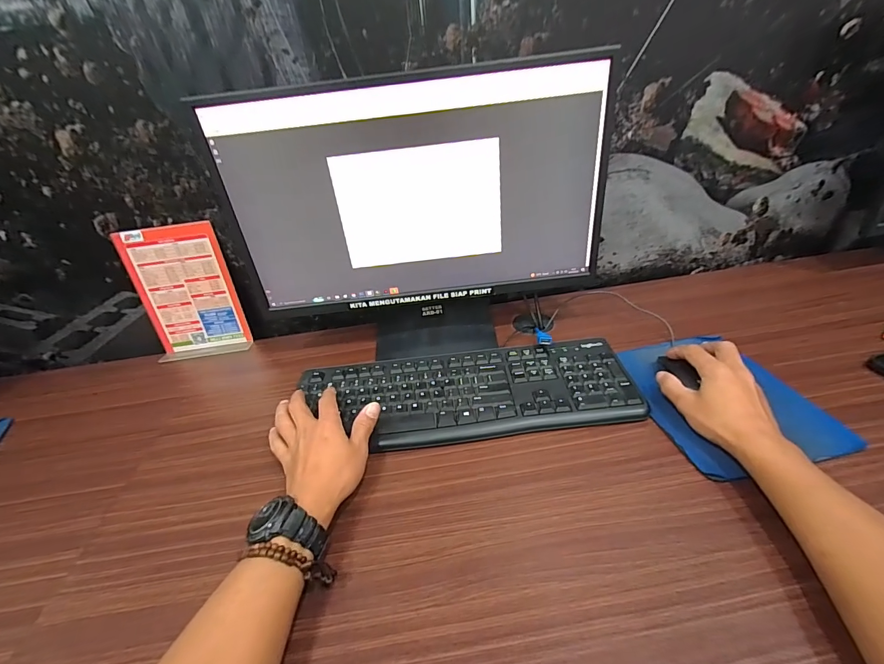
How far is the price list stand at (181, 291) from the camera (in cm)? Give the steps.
Endpoints: (158, 226), (207, 356)
Real span ≈ 22.9 cm
Span in pixels = √((207 - 158)² + (356 - 226)²) = 139 px
Focal length ≈ 390 px
Depth = focal length · real span / span in pixels = 390 · 22.9 / 139 = 64.3 cm
